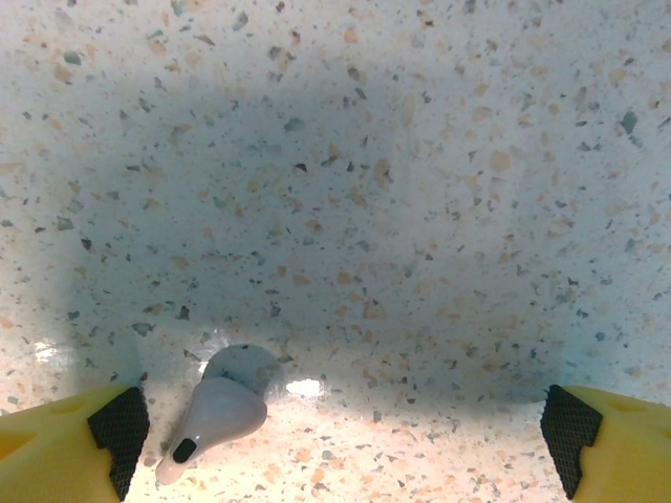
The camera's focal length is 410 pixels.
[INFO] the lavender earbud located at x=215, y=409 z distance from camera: 0.09 m
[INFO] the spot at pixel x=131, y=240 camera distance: 0.08 m
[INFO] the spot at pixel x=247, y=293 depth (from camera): 0.09 m
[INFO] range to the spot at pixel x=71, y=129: 0.08 m
